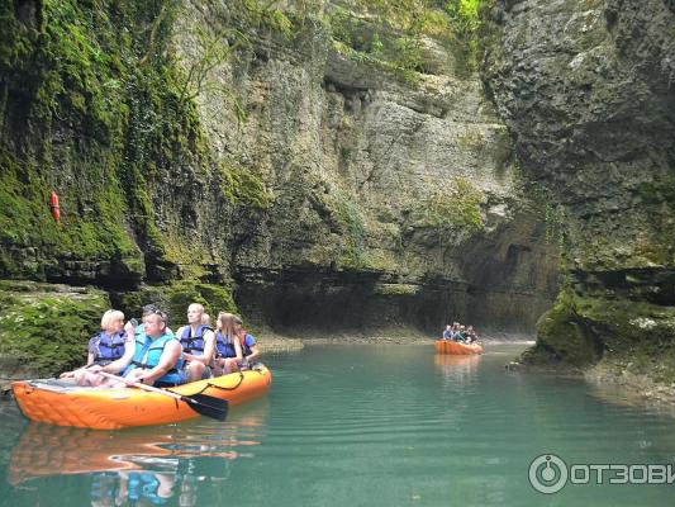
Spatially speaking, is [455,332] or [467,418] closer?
[467,418]

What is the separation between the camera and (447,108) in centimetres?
3123

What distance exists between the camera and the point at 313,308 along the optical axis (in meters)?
27.4

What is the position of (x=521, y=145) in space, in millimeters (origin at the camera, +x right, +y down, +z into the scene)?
(4140, -2441, 13878)

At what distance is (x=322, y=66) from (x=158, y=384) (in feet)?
73.8

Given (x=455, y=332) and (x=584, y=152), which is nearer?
(x=584, y=152)

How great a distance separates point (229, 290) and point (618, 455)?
15.9m

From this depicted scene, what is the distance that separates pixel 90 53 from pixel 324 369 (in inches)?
345

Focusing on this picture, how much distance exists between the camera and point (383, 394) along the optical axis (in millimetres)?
10054

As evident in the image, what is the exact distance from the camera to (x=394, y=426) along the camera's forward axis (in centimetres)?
720

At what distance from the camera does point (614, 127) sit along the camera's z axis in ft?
37.4

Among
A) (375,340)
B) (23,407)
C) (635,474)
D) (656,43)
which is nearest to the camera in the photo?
(635,474)

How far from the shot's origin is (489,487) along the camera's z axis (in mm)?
4768

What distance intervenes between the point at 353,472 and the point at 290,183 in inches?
798

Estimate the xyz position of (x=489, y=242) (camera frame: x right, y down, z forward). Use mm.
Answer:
(7558, -536, 30617)

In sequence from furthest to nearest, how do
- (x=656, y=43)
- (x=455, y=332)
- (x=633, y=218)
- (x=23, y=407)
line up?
1. (x=455, y=332)
2. (x=633, y=218)
3. (x=656, y=43)
4. (x=23, y=407)

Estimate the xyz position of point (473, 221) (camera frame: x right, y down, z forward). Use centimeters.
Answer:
(651, -155, 2959)

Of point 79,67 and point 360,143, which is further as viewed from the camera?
point 360,143

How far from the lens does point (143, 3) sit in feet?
53.9

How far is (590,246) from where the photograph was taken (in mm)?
12471

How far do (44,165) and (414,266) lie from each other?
20.1m

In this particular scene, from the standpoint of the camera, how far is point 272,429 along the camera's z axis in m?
7.00

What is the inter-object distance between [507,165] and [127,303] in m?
23.1
